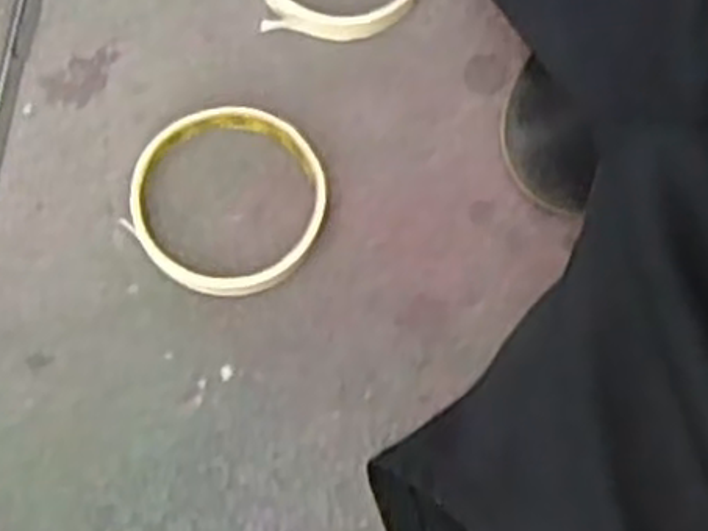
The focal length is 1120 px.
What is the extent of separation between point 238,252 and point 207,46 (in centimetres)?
10.3

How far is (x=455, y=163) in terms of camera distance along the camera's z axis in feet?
1.691

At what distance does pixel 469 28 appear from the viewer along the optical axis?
531 mm

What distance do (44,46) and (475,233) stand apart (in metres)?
0.220

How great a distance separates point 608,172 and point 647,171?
0.071 feet

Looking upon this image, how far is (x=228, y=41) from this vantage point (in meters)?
0.527

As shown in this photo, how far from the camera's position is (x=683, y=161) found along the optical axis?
14.17 inches

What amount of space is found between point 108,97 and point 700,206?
28.1 centimetres

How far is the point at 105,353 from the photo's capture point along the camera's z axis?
491 millimetres

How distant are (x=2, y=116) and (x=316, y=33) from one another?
15.1 cm

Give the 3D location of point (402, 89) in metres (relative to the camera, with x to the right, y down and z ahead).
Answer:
(0.023, -0.083, 0.523)

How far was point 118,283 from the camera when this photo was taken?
498 millimetres

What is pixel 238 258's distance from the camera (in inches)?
19.66

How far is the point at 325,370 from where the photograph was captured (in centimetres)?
49.3

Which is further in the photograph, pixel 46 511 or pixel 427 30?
pixel 427 30

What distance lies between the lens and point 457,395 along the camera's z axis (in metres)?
0.495

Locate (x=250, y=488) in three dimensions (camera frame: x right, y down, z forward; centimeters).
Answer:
(-4.4, 9.4, 48.5)

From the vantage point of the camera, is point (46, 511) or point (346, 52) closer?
point (46, 511)

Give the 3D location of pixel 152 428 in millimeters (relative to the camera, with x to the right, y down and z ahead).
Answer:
(-87, 69, 486)

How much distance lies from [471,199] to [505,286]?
0.042 m
